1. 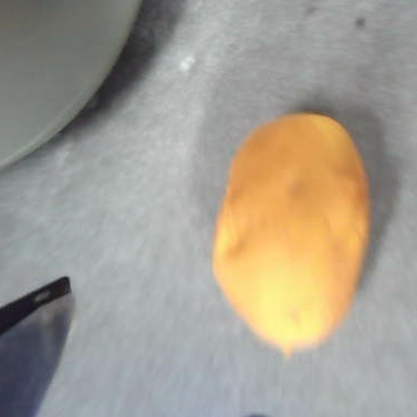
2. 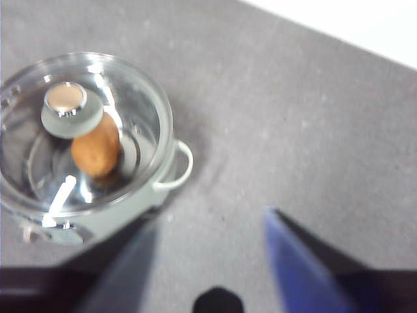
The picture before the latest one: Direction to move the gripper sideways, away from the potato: left.
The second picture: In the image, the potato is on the left.
